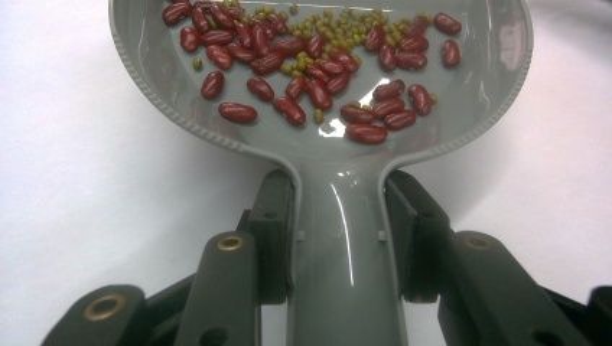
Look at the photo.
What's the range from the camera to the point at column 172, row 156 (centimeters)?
Somewhere near 16.2 centimeters.
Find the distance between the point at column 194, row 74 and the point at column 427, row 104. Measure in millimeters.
It comes to 109 millimeters.
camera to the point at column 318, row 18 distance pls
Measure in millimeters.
It's roughly 167 millimeters from the lens.
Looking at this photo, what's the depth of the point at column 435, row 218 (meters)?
The camera is 0.073 meters from the point at column 435, row 218.
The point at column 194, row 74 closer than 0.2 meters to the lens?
yep
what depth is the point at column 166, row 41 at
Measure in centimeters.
I'd estimate 14.7 centimeters.
